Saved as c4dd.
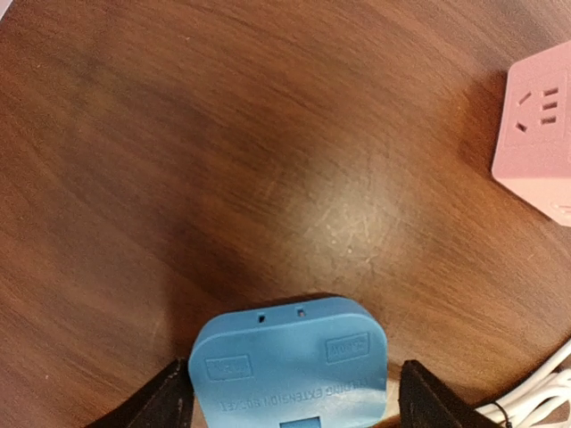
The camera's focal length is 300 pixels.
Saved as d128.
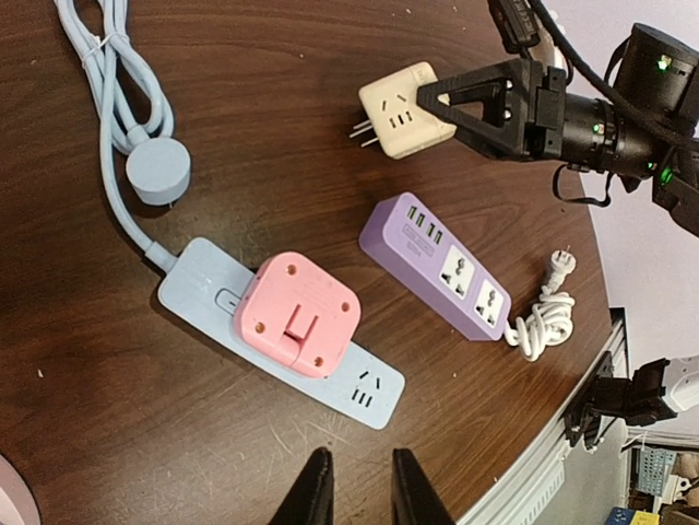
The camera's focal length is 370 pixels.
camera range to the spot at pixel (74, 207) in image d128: 170mm.
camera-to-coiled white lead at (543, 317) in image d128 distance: 378mm.
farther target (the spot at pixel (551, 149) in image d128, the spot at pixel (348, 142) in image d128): The spot at pixel (348, 142) in image d128.
